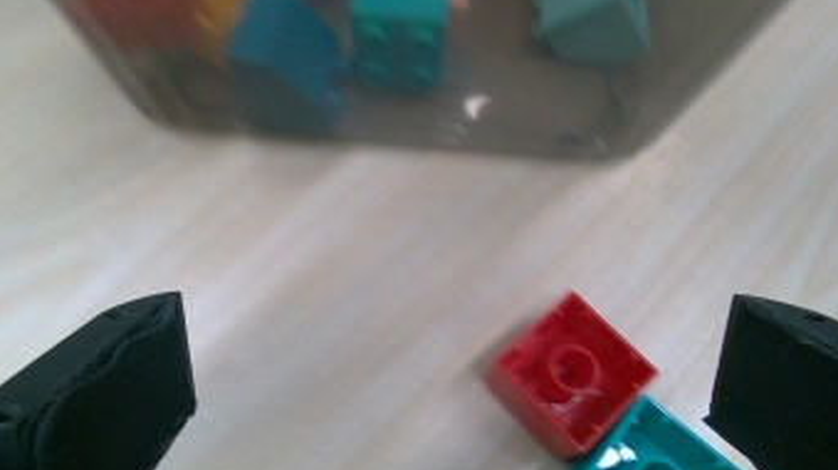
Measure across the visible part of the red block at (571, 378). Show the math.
True span ≈ 3.2 cm
Edge pixels: (524, 331), (615, 422)
Span in pixels = √((615 − 524)² + (422 − 331)²) = 129 px
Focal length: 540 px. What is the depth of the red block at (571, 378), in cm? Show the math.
Distance = focal length × true span ÷ span in pixels = 540 × 3.2 ÷ 129 = 13.4 cm
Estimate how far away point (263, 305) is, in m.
0.171
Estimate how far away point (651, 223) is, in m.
0.186
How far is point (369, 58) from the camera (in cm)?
15.1
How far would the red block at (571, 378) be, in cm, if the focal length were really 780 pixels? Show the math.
Distance = focal length × true span ÷ span in pixels = 780 × 3.2 ÷ 129 = 19.3 cm
